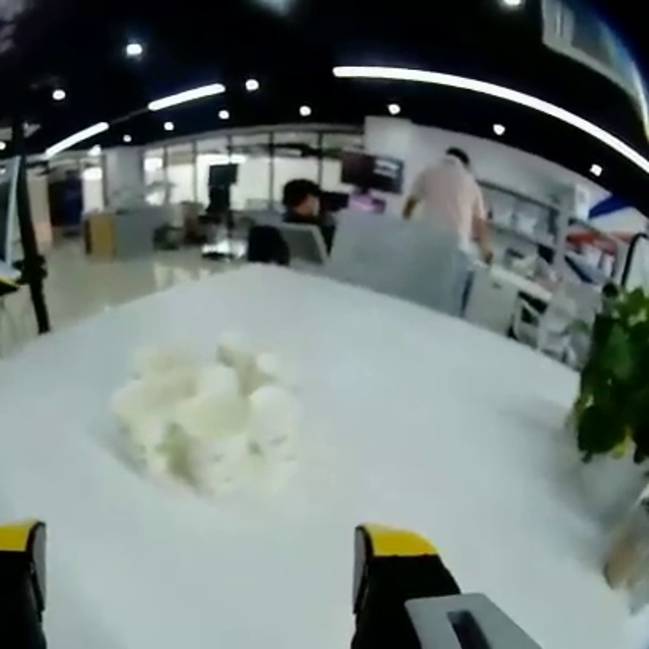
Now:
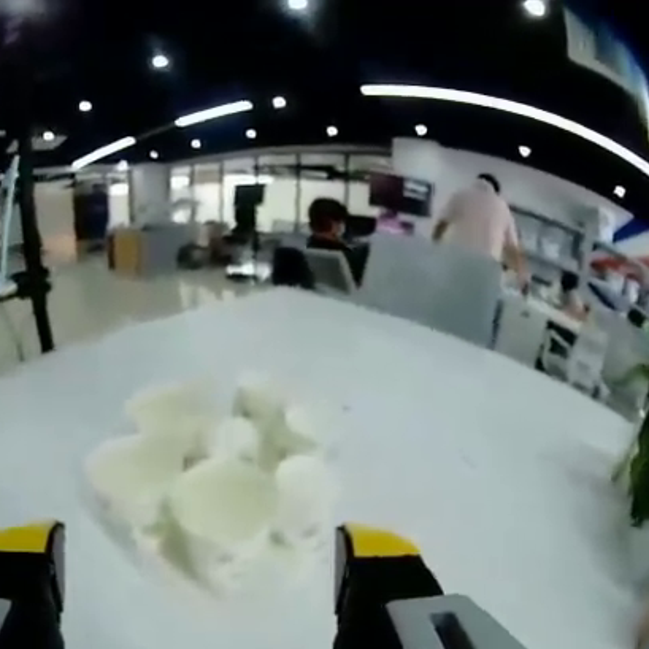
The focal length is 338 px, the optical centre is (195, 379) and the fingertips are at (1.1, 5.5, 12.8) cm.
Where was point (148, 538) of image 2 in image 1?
[157, 456]
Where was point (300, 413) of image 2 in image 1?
[269, 357]
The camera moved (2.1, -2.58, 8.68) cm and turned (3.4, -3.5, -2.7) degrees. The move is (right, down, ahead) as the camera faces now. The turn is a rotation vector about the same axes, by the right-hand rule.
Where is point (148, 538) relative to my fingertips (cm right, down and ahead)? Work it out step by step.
Same point in image 1: (157, 456)
Lens distortion: too large to triangulate
Depth ≈ 24.7 cm
Right of the camera ≈ -3.8 cm
Down from the camera ≈ 12.7 cm
Offset = (right, down, depth) − fingertips = (-3.8, 12.7, 24.7) − (1.1, 5.5, 12.8) = (-4.9, 7.2, 11.9) cm
If I closed now, would that point be between the fingertips? no
